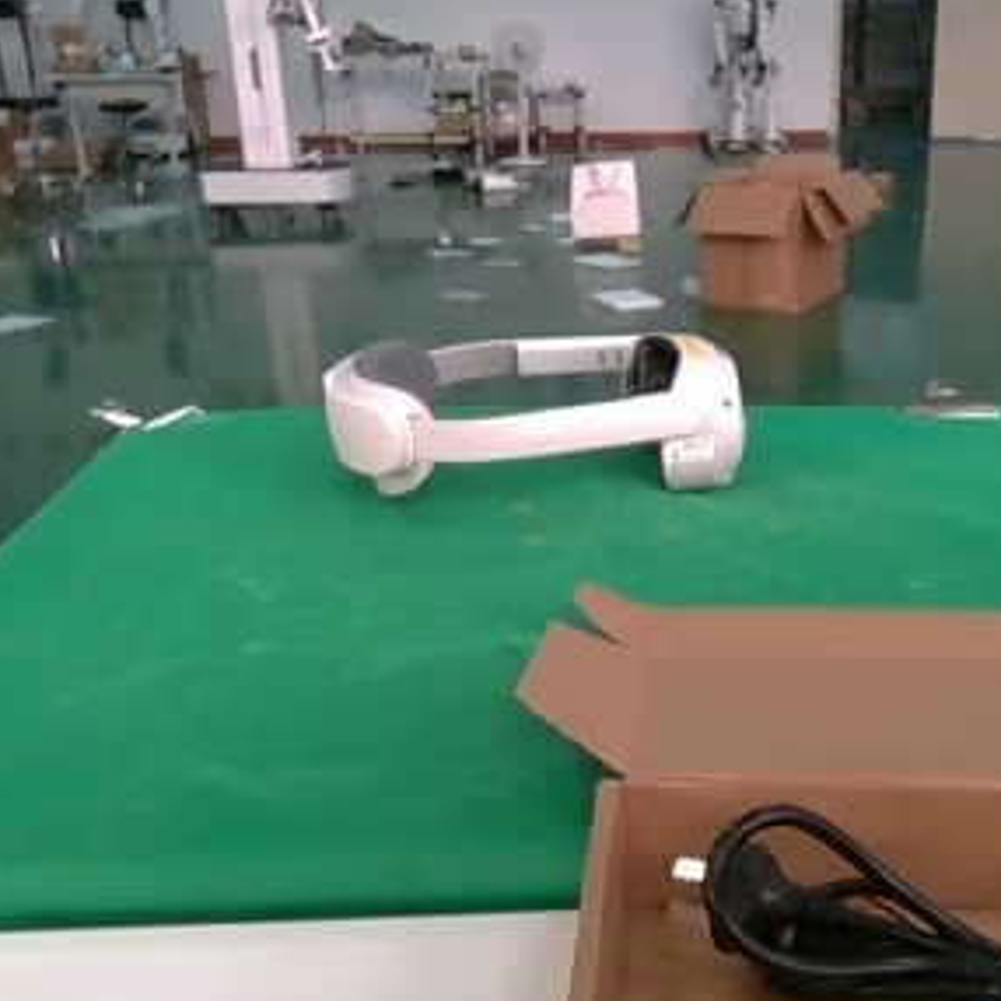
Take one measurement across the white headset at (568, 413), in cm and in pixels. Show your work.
Real size ≈ 26.2 cm
Endpoints: (330, 419), (743, 410)
Size in pixels = sqrt((743 - 330)^2 + (419 - 410)^2) = 413 px
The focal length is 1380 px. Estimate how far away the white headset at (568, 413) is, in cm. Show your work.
Depth = focal length * real size / size in pixels = 1380 * 26.2 / 413 = 87.5 cm
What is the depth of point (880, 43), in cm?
641.3
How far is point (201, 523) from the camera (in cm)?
85.6
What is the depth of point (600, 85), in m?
6.27
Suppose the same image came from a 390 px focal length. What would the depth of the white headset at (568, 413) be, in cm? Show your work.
Depth = focal length * real size / size in pixels = 390 * 26.2 / 413 = 24.7 cm
